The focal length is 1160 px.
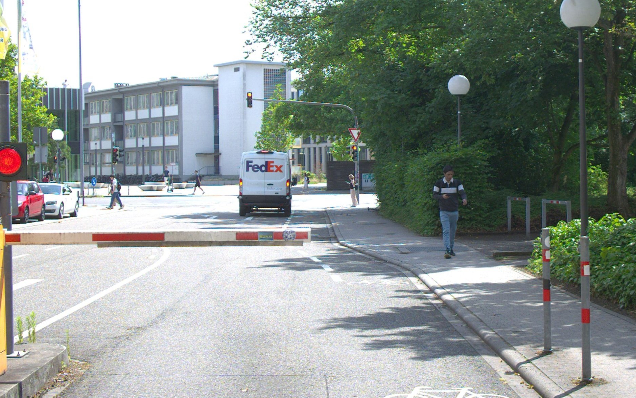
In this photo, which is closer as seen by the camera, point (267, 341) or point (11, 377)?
point (11, 377)

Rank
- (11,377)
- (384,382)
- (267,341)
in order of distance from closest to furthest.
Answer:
(11,377)
(384,382)
(267,341)

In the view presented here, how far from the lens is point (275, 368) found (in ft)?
30.6

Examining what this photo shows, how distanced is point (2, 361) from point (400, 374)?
3.09 metres

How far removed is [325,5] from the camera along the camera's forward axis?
50.5 m

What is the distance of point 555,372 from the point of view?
8.89m

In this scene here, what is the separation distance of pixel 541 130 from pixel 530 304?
1880cm

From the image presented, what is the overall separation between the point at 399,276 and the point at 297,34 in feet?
109

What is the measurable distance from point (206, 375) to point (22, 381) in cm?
154

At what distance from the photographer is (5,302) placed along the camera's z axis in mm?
7871

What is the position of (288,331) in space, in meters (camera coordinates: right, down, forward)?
(-0.29, 1.33, 11.66)

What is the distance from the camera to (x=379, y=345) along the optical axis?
10.6 metres

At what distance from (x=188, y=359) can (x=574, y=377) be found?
10.6ft

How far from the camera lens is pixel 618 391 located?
26.7 ft

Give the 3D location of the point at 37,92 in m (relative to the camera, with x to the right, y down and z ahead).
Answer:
(-14.49, -5.46, 59.74)

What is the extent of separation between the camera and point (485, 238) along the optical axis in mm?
26734

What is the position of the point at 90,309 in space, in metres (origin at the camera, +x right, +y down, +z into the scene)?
(-2.64, 1.27, 13.44)

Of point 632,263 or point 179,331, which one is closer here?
point 179,331

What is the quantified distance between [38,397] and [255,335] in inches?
140

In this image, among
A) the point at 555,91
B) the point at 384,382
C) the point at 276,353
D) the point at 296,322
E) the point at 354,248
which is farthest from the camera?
the point at 555,91

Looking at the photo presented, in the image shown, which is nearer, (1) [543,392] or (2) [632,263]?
(1) [543,392]

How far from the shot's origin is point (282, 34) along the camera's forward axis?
161 ft

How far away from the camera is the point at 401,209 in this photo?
4108 cm
